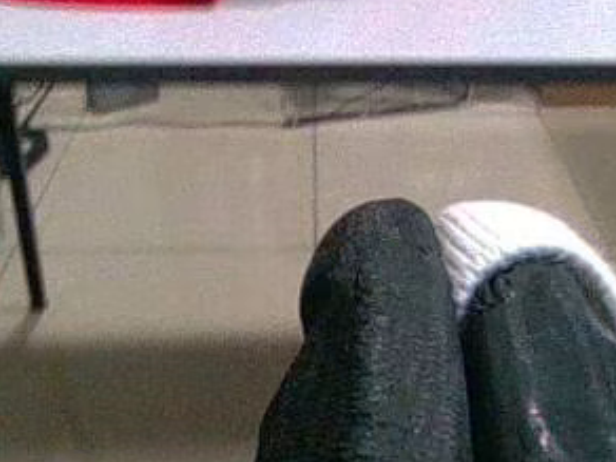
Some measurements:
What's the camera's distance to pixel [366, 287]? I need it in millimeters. Roughly 74 mm.
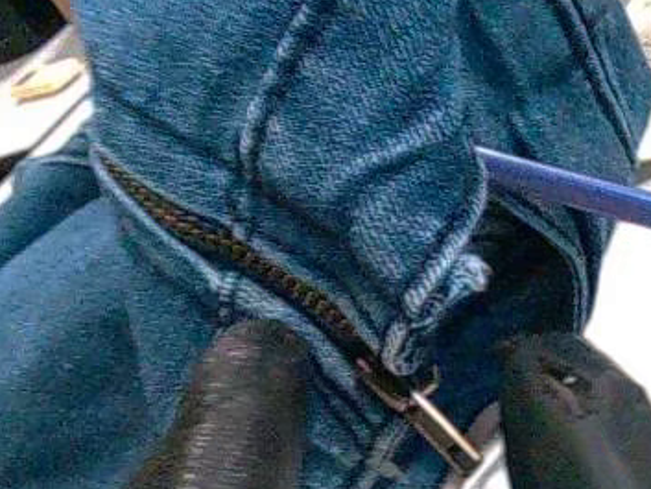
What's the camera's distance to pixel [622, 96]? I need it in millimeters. Roughly 150 mm.
